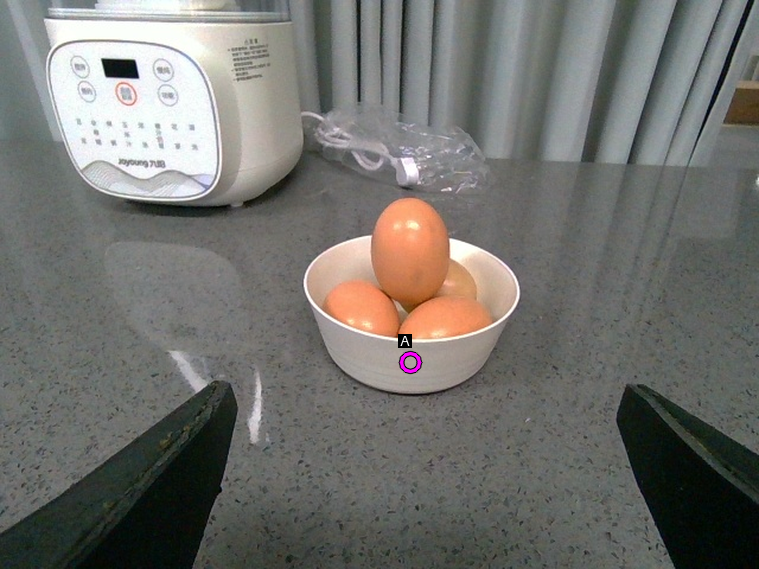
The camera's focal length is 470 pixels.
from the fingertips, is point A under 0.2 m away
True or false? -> True
